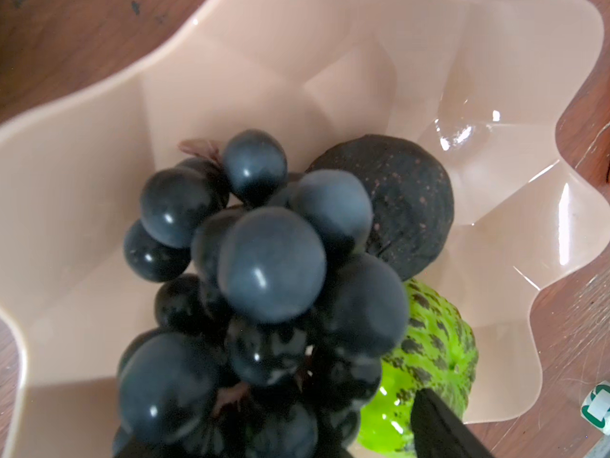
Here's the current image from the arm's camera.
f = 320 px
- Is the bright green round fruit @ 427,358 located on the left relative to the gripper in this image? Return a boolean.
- False
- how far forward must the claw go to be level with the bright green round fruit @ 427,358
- The bright green round fruit @ 427,358 is 3.3 cm ahead.
